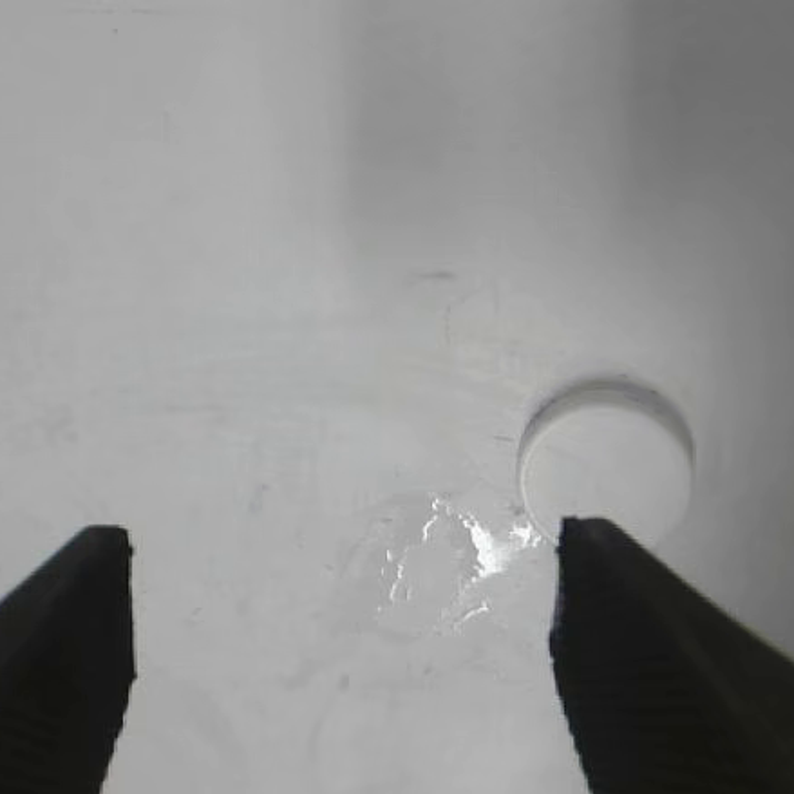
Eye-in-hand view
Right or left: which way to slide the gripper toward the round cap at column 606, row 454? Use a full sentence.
To center on the round cap at column 606, row 454, the arm must translate right.
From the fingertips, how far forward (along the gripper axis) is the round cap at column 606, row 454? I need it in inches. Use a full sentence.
Counting only the direction the gripper points, the round cap at column 606, row 454 is ahead of the jaw tips by 3.3 inches.
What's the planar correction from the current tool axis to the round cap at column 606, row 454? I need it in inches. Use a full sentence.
The gripper should go 2.5 inches to the right and 1.0 inches down.
